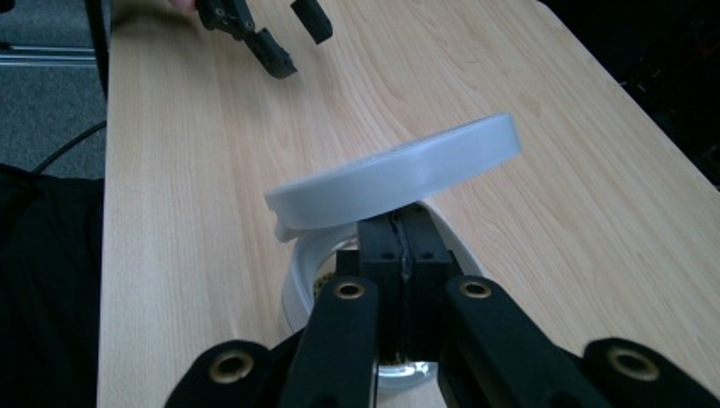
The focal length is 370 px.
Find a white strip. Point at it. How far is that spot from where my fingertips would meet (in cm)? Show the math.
Where the fingertips would meet: at (388, 225), depth ≈ 11.2 cm
White strip: at (381, 182), depth ≈ 8.2 cm
Forward = object depth − fingertip depth = 8.2 − 11.2 = -3.0 cm
Right of the fingertips ≈ -0.4 cm
Down from the fingertips ≈ -1.1 cm
Distance = √(forward² + right² + down²) = √((-3.0)² + (-0.4)² + (-1.1)²) = 3.2 cm
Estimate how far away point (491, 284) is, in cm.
7.3
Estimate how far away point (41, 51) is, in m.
1.098
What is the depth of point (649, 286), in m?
0.320
